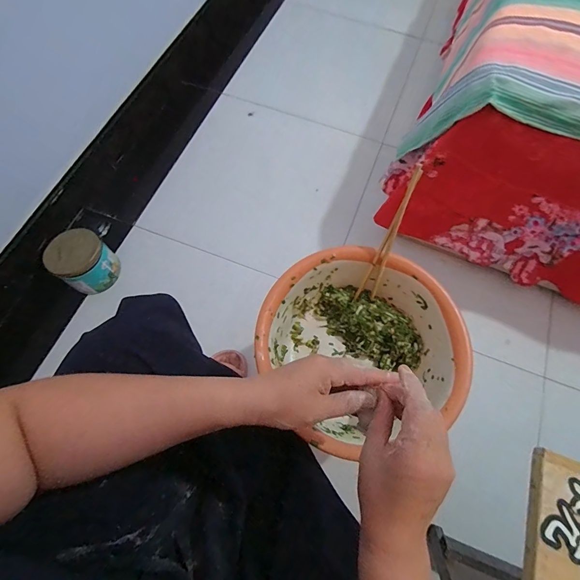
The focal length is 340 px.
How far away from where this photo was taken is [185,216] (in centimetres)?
100.3

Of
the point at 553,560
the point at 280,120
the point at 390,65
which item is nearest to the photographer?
the point at 553,560

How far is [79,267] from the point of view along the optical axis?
80.7 cm

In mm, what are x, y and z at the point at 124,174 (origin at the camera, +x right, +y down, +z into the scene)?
(-544, -379, 1114)

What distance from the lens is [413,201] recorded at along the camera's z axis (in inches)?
32.09

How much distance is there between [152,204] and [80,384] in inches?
32.15

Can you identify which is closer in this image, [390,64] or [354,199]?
[354,199]

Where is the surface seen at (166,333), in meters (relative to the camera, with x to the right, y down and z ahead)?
(-0.153, 0.053, 0.418)

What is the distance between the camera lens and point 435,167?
719 mm

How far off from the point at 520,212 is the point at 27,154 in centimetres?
109.1

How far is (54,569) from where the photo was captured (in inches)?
12.11

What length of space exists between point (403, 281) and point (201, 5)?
1242 mm

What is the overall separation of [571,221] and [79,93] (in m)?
1.15

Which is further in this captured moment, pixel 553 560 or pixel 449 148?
pixel 449 148

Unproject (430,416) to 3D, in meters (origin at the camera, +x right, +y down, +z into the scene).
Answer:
(0.108, 0.097, 0.260)

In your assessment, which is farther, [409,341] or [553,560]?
[409,341]

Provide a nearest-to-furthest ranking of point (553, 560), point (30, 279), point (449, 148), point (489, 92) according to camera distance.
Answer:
1. point (553, 560)
2. point (489, 92)
3. point (449, 148)
4. point (30, 279)

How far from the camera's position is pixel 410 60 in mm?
1294

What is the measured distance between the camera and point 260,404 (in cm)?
29.2

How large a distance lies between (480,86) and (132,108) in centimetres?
94.2

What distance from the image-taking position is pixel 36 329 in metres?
0.96

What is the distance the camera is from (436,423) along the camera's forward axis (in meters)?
0.26

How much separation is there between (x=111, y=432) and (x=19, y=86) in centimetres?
72.9
